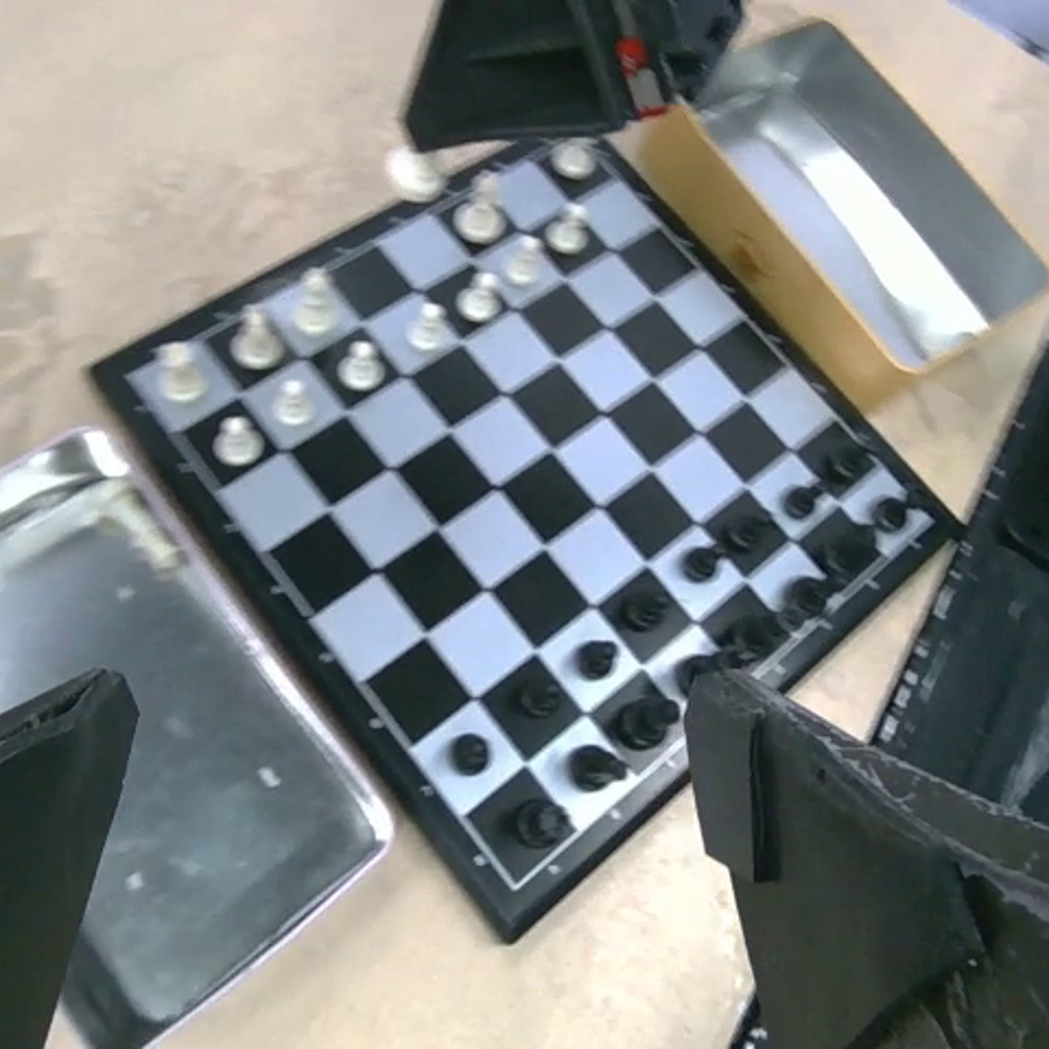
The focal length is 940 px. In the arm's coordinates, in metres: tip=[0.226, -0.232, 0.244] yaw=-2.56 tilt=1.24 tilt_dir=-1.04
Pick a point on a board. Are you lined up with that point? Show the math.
Board: pixel (446, 529)
Going straight down, the gripper lands at: (362, 831)
Gap right in the picture ≈ 0.029 m
Gap up in the picture ≈ 0.119 m
Picture right, in the arm's axes = (cos(yaw), sin(yaw)) = (cos(-2.56), sin(-2.56)) = (-0.836, -0.549)
Picture up, in the arm's axes = (-sin(yaw), cos(yaw)) = (0.549, -0.836)
Move = gap right × picture right + gap up × picture up = 0.029 × (-0.836, -0.549) + 0.119 × (0.549, -0.836) = (0.041, -0.115) m
Target = tip + move = (0.226, -0.232) + (0.041, -0.115) = (0.267, -0.347) m
Distance to move = √(0.041² + (-0.115)²) = 0.122 m
Lined up (within 0.02 m)? 0.122 ≥ 0.02, so no
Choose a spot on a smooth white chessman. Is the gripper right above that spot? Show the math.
Smooth white chessman: pixel (182, 383)
Going straight down, the gripper lands at: (362, 831)
Gap right in the picture ≈ -0.082 m
Gap up in the picture ≈ 0.172 m
Picture right, in the arm's axes = (cos(yaw), sin(yaw)) = (cos(-2.56), sin(-2.56)) = (-0.836, -0.549)
Picture up, in the arm's axes = (-sin(yaw), cos(yaw)) = (0.549, -0.836)
Move = gap right × picture right + gap up × picture up = -0.082 × (-0.836, -0.549) + 0.172 × (0.549, -0.836) = (0.163, -0.099) m
Target = tip + move = (0.226, -0.232) + (0.163, -0.099) = (0.389, -0.331) m
Distance to move = √(0.163² + (-0.099)²) = 0.191 m
Lined up (within 0.02 m)? 0.191 ≥ 0.02, so no
